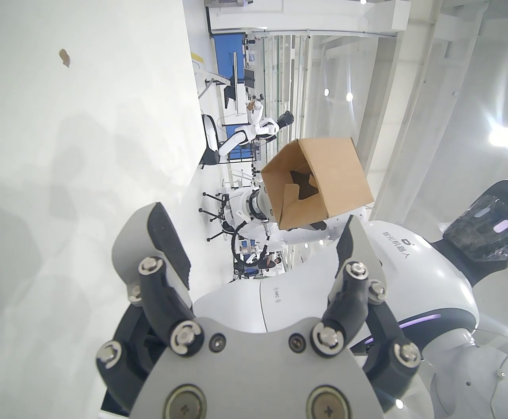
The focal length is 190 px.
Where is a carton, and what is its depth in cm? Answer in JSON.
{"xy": [336, 174], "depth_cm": 18.7}
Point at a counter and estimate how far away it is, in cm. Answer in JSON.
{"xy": [99, 118], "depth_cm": 18.0}
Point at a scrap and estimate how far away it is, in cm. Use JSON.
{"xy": [64, 57], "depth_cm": 13.8}
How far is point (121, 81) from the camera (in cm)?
21.9
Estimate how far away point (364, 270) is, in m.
0.082
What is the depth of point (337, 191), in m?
0.182
